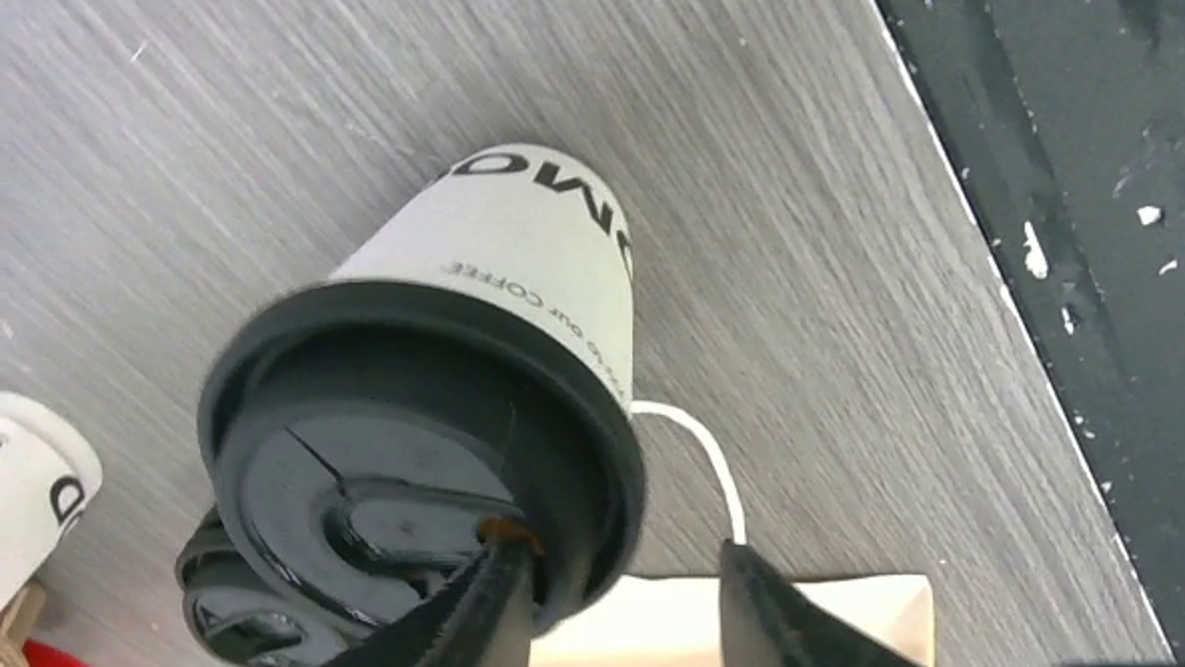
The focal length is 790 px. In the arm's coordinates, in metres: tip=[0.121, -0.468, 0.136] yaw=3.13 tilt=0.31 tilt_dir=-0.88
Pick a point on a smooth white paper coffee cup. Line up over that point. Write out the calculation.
Smooth white paper coffee cup: at (51, 467)
Where the gripper would land: (632, 520)
Error right in the image ≈ -0.256 m
Error up in the image ≈ -0.091 m (measured in the arm's xy plane; from this camera angle, the point appears above the landing spot)
Image right, in the arm's axes = (cos(yaw), sin(yaw)) = (cos(3.13), sin(3.13)) = (-1.000, 0.012)
Image up, in the arm's axes = (-sin(yaw), cos(yaw)) = (-0.012, -1.000)
Move = error right × image right + error up × image up = -0.256 × (-1.000, 0.012) + (-0.091) × (-0.012, -1.000) = (0.257, 0.088) m
Goal = tip + move = (0.121, -0.468) + (0.257, 0.088) = (0.378, -0.380) m
Length of the move = √(0.257² + 0.088²) = 0.272 m
Lined up before moving (within 0.02 m)? 0.272 ≥ 0.02, so no
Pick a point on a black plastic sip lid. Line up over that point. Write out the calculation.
Black plastic sip lid: at (389, 425)
Where the gripper would land: (632, 520)
Error right in the image ≈ -0.037 m
Error up in the image ≈ 0.030 m
Image right, in the arm's axes = (cos(yaw), sin(yaw)) = (cos(3.13), sin(3.13)) = (-1.000, 0.012)
Image up, in the arm's axes = (-sin(yaw), cos(yaw)) = (-0.012, -1.000)
Move = error right × image right + error up × image up = -0.037 × (-1.000, 0.012) + 0.030 × (-0.012, -1.000) = (0.037, -0.030) m
Goal = tip + move = (0.121, -0.468) + (0.037, -0.030) = (0.158, -0.498) m
Length of the move = √(0.037² + (-0.030)²) = 0.048 m
Lined up before moving (within 0.02 m)? 0.048 ≥ 0.02, so no
